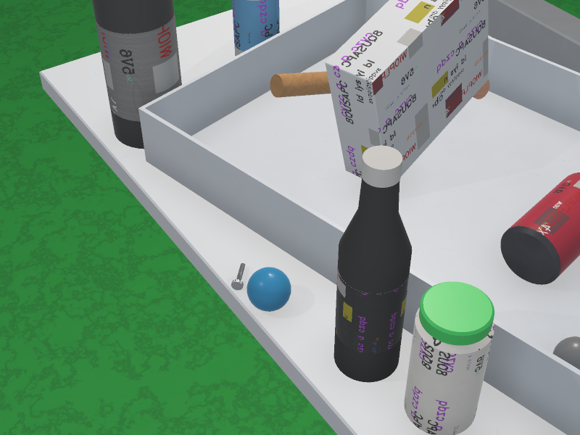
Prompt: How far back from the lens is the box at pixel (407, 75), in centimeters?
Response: 87.7cm

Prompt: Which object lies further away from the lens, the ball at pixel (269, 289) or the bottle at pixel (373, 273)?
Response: the ball

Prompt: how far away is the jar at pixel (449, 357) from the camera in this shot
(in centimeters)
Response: 67.0cm

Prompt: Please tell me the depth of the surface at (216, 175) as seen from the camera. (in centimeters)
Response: 93.5cm

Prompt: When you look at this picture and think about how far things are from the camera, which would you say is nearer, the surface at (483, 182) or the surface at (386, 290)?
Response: the surface at (386, 290)

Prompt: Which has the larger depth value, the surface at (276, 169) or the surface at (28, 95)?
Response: the surface at (28, 95)

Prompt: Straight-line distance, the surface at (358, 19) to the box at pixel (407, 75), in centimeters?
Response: 36.0cm

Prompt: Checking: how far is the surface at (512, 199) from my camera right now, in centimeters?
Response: 97.0cm

